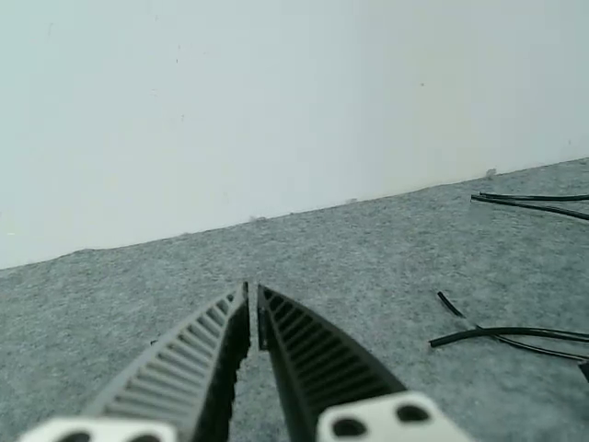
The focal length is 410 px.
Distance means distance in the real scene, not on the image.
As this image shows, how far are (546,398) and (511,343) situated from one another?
4.5cm

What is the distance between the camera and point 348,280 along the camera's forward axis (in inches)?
14.55

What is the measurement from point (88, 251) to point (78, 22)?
0.739ft

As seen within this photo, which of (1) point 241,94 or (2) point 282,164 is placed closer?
(1) point 241,94

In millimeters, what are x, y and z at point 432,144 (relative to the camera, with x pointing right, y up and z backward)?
(171, 97, -510)

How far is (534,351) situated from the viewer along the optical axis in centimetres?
28.0

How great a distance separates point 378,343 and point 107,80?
32.9cm

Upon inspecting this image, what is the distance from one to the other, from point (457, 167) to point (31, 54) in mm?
477

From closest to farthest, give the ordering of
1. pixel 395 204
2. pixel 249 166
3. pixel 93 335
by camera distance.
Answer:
pixel 93 335, pixel 249 166, pixel 395 204

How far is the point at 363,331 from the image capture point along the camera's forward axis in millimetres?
308

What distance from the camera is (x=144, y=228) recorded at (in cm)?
45.5

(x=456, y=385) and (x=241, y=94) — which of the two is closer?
(x=456, y=385)

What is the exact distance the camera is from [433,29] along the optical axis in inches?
17.58

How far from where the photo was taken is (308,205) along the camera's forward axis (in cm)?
50.0

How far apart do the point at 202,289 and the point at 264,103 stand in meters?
0.200

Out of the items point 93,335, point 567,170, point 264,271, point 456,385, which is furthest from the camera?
point 567,170

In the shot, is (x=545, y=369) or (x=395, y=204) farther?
(x=395, y=204)

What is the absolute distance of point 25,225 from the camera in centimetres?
42.0

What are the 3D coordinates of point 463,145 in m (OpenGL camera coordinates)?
(0.214, 0.097, -0.523)

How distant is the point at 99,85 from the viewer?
38.4 cm

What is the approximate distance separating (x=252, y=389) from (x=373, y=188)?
12.37 inches

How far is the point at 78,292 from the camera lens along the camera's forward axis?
382 millimetres

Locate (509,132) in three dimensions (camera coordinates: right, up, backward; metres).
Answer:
(0.276, 0.116, -0.532)
